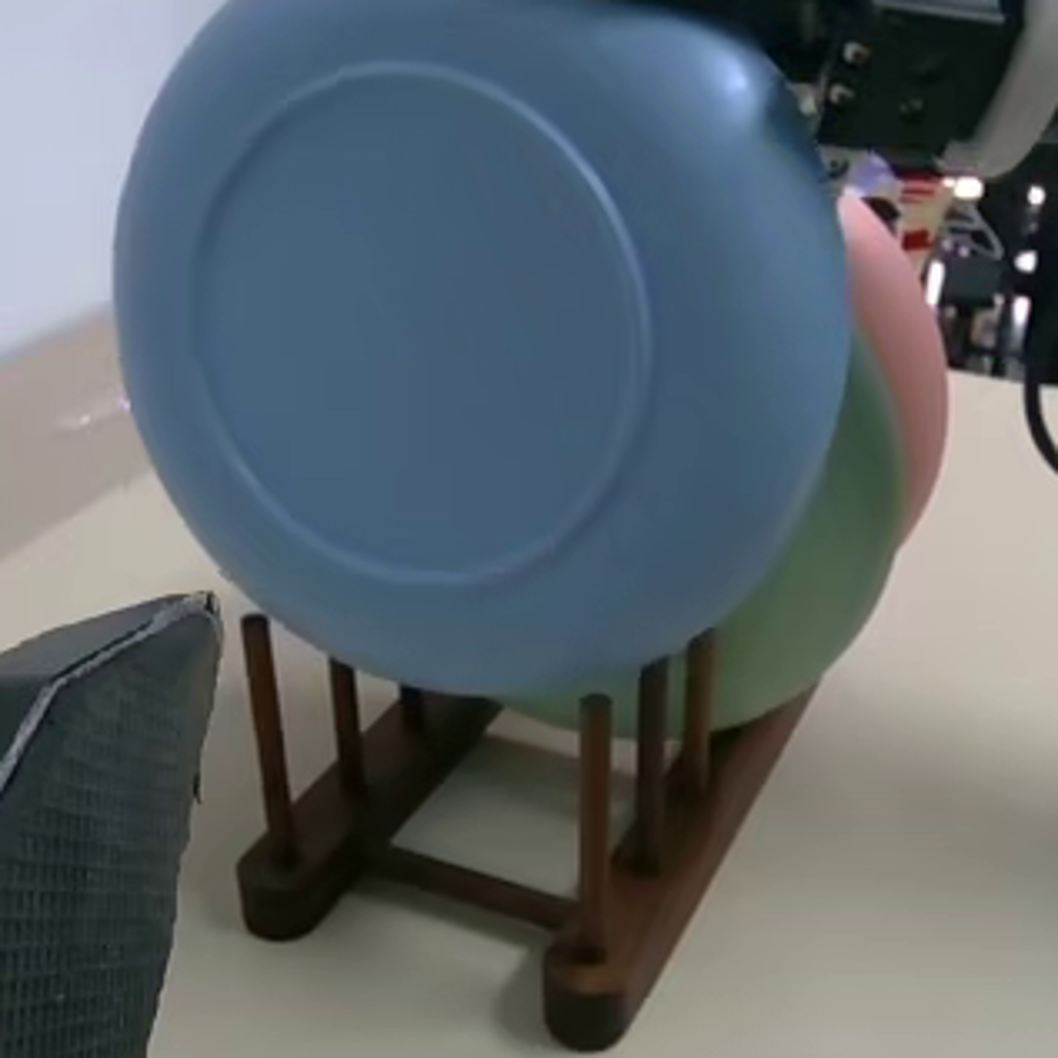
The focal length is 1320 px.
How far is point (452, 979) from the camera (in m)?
0.350
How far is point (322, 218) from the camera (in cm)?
27.3
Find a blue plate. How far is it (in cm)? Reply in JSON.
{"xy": [478, 265], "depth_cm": 26.4}
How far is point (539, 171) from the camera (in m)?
0.254
